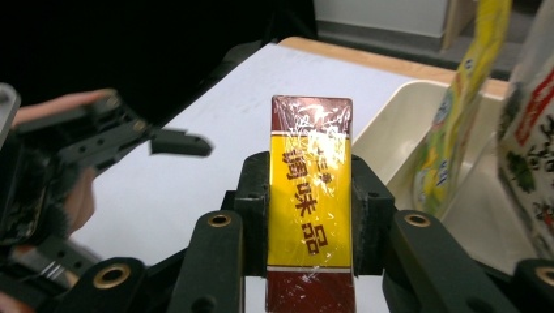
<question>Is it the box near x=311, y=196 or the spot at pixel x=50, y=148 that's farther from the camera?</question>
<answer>spot at pixel x=50, y=148</answer>
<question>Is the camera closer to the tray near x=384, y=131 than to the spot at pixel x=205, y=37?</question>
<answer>Yes</answer>
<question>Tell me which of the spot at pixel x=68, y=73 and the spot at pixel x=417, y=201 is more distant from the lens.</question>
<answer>spot at pixel x=68, y=73</answer>
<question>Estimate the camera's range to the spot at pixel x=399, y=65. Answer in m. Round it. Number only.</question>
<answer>0.48</answer>
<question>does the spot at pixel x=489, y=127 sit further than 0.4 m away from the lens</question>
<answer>No</answer>
